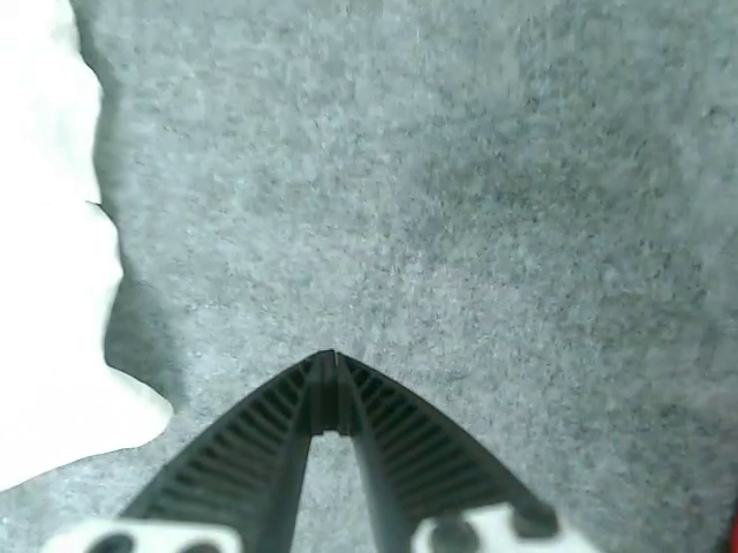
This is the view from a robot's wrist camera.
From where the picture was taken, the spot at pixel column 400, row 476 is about 0.09 m away.
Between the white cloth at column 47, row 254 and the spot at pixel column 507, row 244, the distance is 0.19 m.
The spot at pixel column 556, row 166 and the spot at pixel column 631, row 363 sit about 0.09 m from each other.
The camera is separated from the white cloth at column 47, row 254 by 0.22 m.
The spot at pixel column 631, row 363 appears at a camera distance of 0.22 m.
